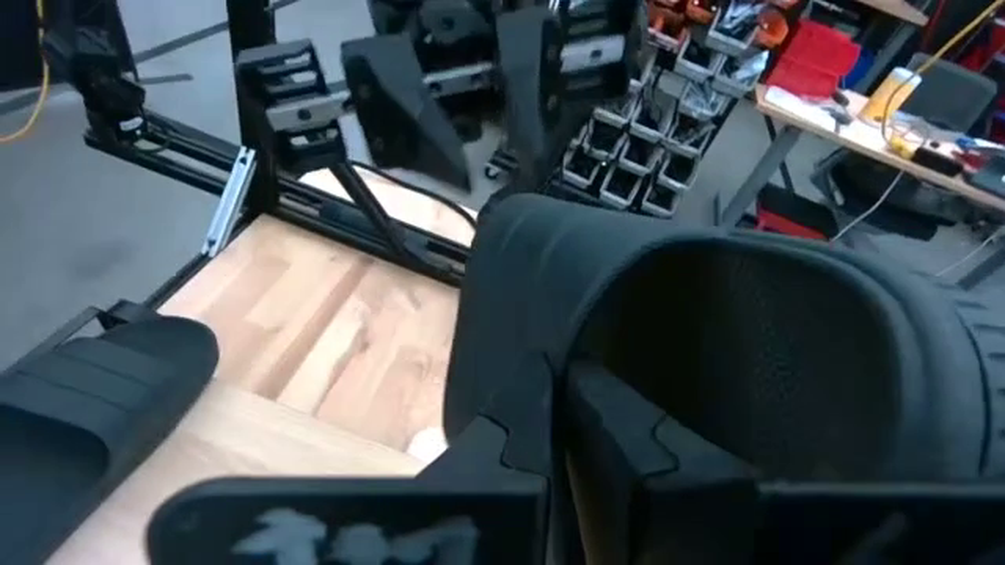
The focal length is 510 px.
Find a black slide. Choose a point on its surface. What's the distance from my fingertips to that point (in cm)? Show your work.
Where the fingertips would meet: at (553, 374), depth ≈ 10.9 cm
Black slide: at (99, 394), depth ≈ 31.9 cm
Forward = object depth - fingertip depth = 31.9 - 10.9 = 21.0 cm
Right of the fingertips ≈ -26.6 cm
Down from the fingertips ≈ 4.9 cm
Distance = √(forward² + right² + down²) = √(21.0² + (-26.6)² + 4.9²) = 34.2 cm
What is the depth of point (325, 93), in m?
0.225
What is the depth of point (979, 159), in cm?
185.1
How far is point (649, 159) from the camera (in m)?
2.199
